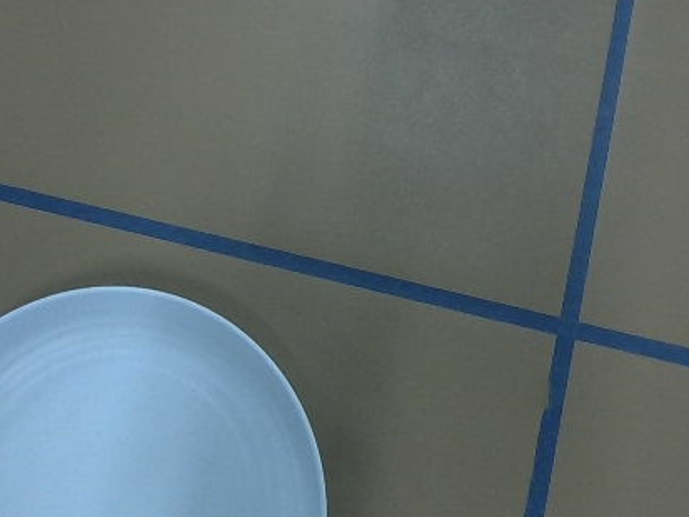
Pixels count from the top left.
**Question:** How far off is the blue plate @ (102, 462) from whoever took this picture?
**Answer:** Approximately 41.7 cm

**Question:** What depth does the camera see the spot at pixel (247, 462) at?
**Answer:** Approximately 41.7 cm

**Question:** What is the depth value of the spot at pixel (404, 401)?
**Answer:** Approximately 42.9 cm

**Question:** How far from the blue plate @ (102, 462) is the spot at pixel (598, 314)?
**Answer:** Approximately 28.4 cm

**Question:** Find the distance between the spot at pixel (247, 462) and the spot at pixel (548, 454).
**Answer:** Approximately 16.1 cm

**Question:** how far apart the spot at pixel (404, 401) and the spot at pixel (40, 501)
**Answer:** Approximately 20.2 cm

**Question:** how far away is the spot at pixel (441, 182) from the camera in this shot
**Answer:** Approximately 45.3 cm

